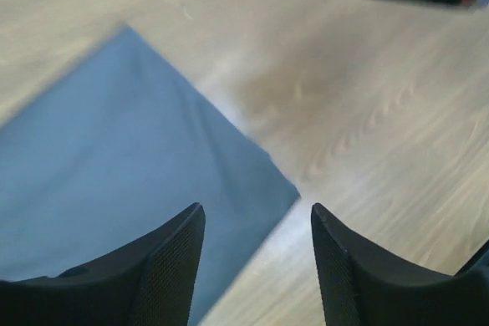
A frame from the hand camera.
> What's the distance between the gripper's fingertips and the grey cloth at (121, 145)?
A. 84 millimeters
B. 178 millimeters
B.
